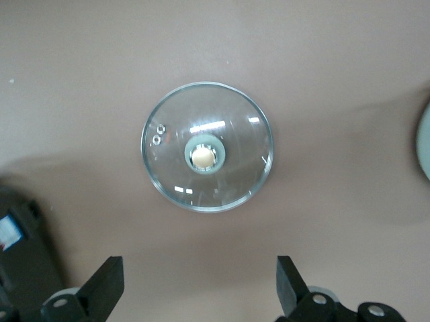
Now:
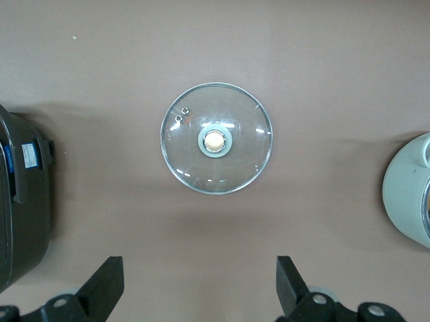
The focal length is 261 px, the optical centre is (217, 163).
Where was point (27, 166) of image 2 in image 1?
[6, 246]
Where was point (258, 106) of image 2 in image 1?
[243, 97]
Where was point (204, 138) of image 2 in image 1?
[191, 156]
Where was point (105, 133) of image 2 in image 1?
[85, 177]
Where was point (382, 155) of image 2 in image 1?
[409, 112]
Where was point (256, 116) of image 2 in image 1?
[245, 110]
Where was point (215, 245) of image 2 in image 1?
[239, 260]
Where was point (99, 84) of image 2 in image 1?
[59, 125]
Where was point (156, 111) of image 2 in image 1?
[131, 137]
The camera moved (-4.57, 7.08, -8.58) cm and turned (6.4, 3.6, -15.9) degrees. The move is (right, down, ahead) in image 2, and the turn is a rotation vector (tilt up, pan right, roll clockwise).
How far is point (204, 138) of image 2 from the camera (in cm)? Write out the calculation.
Same point in image 1: (191, 156)
Lens distortion: small
With the camera's turn undone = (191, 156) rotated by (-6.4, -3.6, 15.9) degrees = (173, 176)
Parallax in y = 176 - 138 = 38 px
Pixels from centre = 176 - 163 = 13 px
Depth = (focal length * move down - pixels from centre * move ahead) / parallax = (261 * 7.08 - 13 * (-8.58)) / 38 = (1847.88 - (-111.54)) / 38 = 1959.42 / 38 = 51.6 cm
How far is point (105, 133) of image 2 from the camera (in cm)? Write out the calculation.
Same point in image 1: (85, 177)
Lens distortion: small
With the camera's turn undone = (85, 177) rotated by (-6.4, -3.6, 15.9) degrees = (60, 166)
Parallax in x = 60 - 105 = -45 px
Pixels from centre = 60 - 217 = -157 px
Depth = (focal length * move right - pixels from centre * move ahead) / parallax = (261 * (-4.57) - (-157) * (-8.58)) / (-45) = (-1192.77 - 1347.06) / (-45) = -2539.83 / (-45) = 56.4 cm
